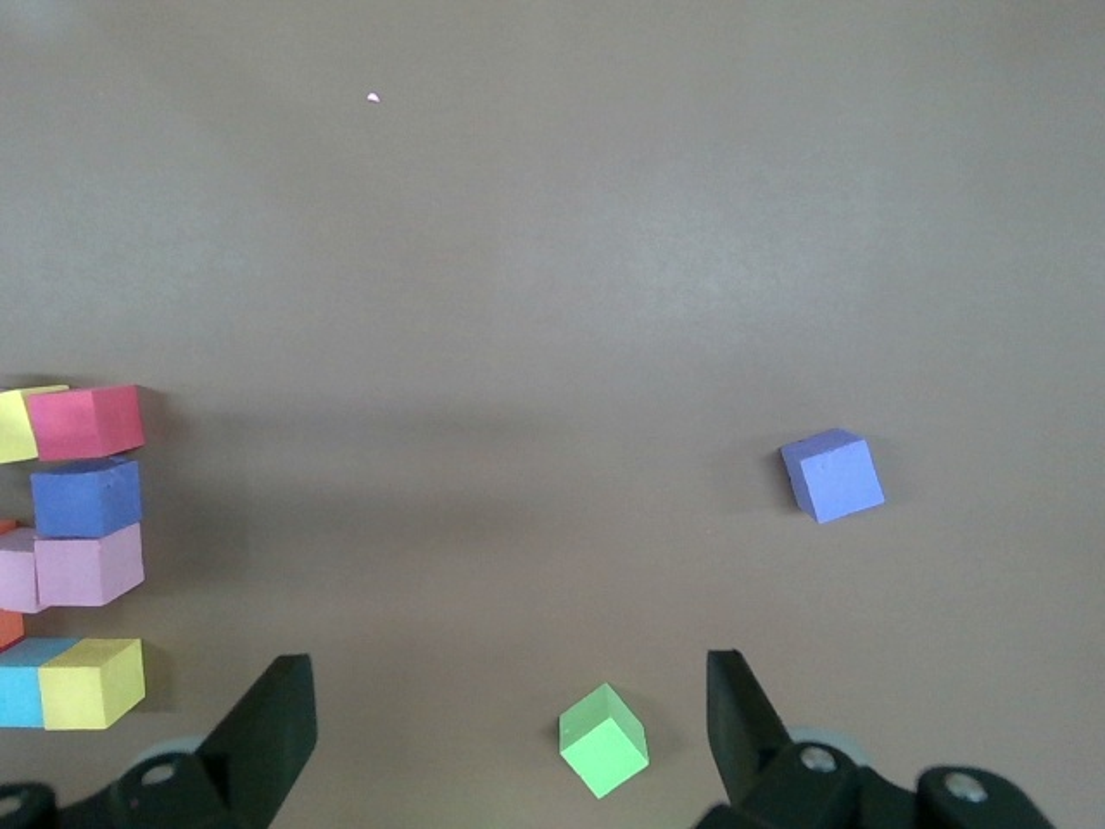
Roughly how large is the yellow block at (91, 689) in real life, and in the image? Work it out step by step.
True size ~ 8.4 cm
Edge pixels: (91, 639), (91, 729)
Size in pixels = 729 - 639 = 90 px
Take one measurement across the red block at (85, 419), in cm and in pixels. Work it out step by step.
True size ~ 6.3 cm
Edge pixels: (81, 389), (91, 459)
Size in pixels = sqrt((91 - 81)**2 + (459 - 389)**2) = 71 px
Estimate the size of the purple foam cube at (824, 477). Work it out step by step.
True size ~ 7.0 cm
Edge pixels: (792, 488), (873, 461)
Size in pixels = sqrt((873 - 792)**2 + (488 - 461)**2) = 85 px
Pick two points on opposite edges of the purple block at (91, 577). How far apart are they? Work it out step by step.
True size ~ 6.2 cm
Edge pixels: (86, 540), (95, 605)
Size in pixels = sqrt((95 - 86)**2 + (605 - 540)**2) = 66 px
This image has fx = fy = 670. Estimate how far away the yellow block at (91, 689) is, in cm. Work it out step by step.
Depth = focal length * true size / size in pixels = 670 * 8.4 / 90 = 62.5 cm
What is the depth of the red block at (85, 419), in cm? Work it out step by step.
Depth = focal length * true size / size in pixels = 670 * 6.3 / 71 = 59.5 cm
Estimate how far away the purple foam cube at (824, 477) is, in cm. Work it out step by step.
Depth = focal length * true size / size in pixels = 670 * 7.0 / 85 = 55.2 cm
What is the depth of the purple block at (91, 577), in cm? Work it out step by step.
Depth = focal length * true size / size in pixels = 670 * 6.2 / 66 = 62.9 cm
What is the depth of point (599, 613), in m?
0.654
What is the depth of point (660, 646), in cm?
65.6
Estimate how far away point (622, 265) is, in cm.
60.4
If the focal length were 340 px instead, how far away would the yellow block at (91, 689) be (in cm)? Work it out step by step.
Depth = focal length * true size / size in pixels = 340 * 8.4 / 90 = 31.7 cm
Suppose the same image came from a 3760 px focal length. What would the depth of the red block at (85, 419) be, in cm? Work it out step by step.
Depth = focal length * true size / size in pixels = 3760 * 6.3 / 71 = 333.6 cm
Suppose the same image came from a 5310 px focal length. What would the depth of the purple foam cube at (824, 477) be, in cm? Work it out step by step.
Depth = focal length * true size / size in pixels = 5310 * 7.0 / 85 = 437.3 cm
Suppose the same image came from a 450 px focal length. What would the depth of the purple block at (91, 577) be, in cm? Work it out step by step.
Depth = focal length * true size / size in pixels = 450 * 6.2 / 66 = 42.3 cm
